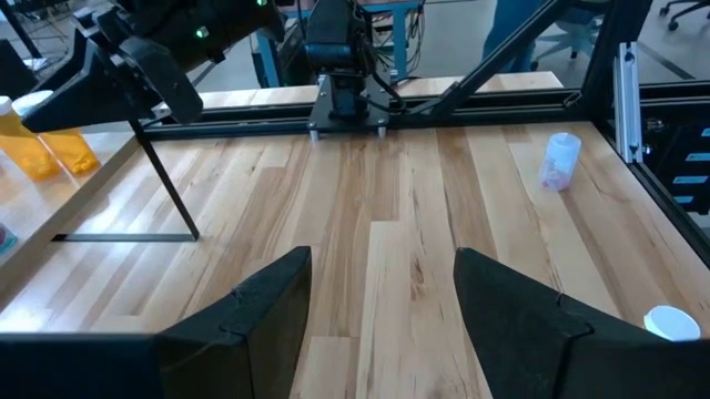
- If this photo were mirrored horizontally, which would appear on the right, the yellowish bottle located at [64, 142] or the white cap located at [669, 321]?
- the yellowish bottle
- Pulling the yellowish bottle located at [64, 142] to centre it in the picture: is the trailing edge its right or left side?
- left
